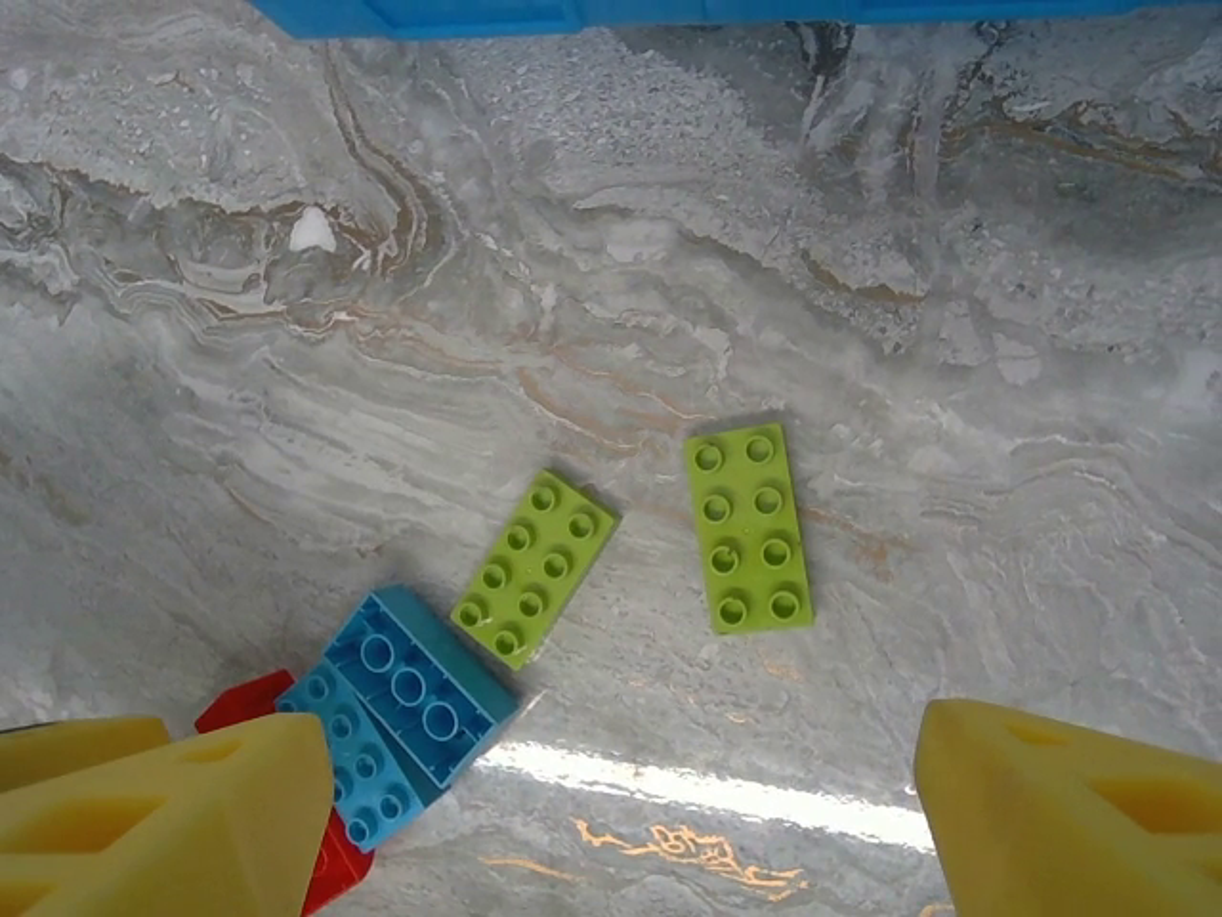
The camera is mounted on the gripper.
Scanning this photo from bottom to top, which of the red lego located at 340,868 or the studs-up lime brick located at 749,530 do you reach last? The studs-up lime brick
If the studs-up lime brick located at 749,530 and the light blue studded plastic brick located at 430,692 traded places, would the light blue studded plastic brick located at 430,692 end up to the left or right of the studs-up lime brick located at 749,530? Right
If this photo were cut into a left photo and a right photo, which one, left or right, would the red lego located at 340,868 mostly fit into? Left
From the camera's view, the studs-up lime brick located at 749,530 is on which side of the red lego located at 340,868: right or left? Right
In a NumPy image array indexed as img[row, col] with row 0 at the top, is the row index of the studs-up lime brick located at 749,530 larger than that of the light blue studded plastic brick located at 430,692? No
